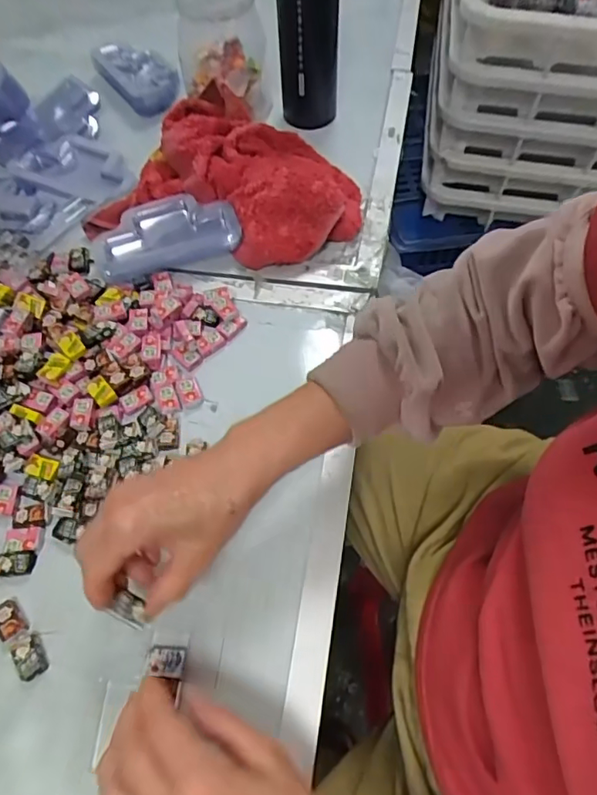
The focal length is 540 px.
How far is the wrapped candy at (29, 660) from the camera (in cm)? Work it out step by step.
Edge pixels: (21, 634), (37, 676)
Physical size ≈ 3.0 cm
Size in pixels = √((37 − 21)² + (676 − 634)²) = 45 px
Depth = focal length × physical size ÷ size in pixels = 540 × 3.0 ÷ 45 = 36.0 cm
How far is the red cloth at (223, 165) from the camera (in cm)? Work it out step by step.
Edge pixels: (172, 107), (352, 240)
Physical size ≈ 23.0 cm
Size in pixels = √((352 − 172)² + (240 − 107)²) = 224 px
Depth = focal length × physical size ÷ size in pixels = 540 × 23.0 ÷ 224 = 55.4 cm
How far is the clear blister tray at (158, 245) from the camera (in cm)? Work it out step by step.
Edge pixels: (93, 258), (236, 215)
Physical size ≈ 14.7 cm
Size in pixels = √((236 − 93)² + (258 − 215)²) = 149 px
Depth = focal length × physical size ÷ size in pixels = 540 × 14.7 ÷ 149 = 53.3 cm
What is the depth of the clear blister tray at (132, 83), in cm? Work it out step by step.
Edge pixels: (102, 45), (165, 111)
Physical size ≈ 11.1 cm
Size in pixels = √((165 − 102)² + (111 − 45)²) = 91 px
Depth = focal length × physical size ÷ size in pixels = 540 × 11.1 ÷ 91 = 65.9 cm
